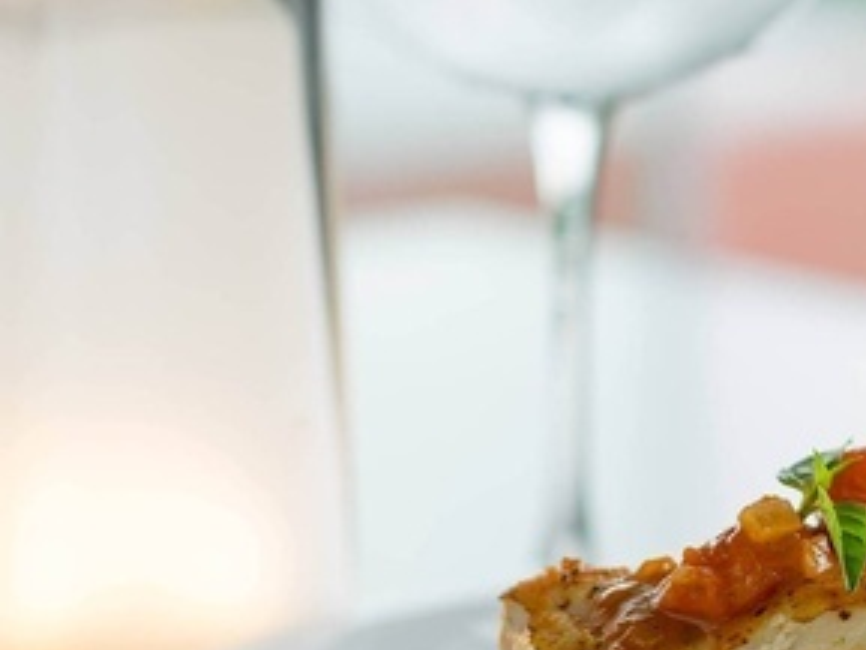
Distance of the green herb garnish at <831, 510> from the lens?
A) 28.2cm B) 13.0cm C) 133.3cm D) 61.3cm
D)
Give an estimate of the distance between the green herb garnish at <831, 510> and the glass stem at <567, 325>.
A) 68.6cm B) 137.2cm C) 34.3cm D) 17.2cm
D)
